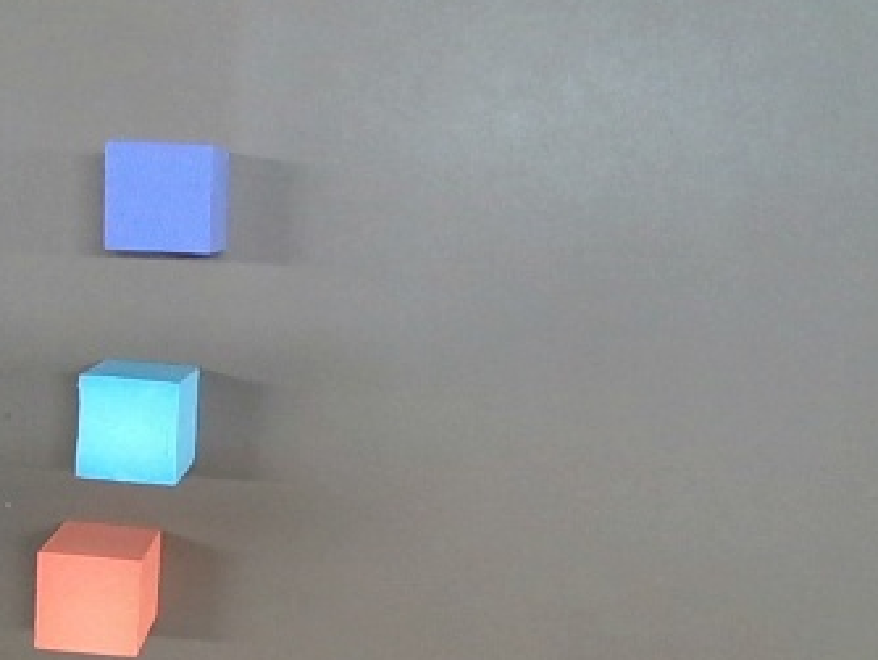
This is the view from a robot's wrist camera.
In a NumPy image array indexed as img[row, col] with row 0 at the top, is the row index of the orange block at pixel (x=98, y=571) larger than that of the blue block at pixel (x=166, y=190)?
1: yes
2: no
1
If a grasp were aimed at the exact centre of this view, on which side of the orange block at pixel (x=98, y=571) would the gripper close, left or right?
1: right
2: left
1
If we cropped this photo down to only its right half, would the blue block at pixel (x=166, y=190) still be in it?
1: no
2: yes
1
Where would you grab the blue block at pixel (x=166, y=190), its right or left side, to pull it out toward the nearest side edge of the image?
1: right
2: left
2
